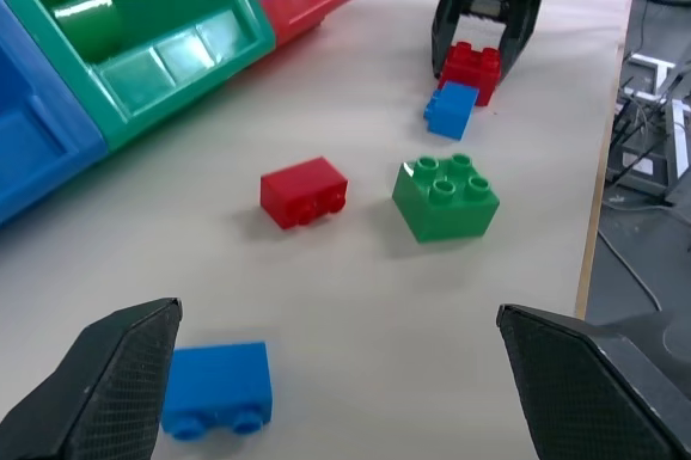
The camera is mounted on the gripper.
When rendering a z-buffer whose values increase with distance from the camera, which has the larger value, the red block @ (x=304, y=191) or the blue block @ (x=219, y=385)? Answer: the red block
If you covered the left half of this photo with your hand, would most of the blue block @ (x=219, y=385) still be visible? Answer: no
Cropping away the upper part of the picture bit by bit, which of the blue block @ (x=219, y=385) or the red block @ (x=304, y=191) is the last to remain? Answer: the blue block
